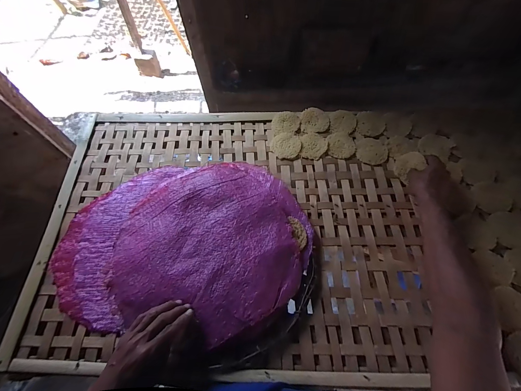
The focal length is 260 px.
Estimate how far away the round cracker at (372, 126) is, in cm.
68.7
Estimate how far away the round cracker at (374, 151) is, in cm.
65.2
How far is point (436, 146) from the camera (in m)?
0.649
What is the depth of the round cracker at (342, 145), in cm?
66.2
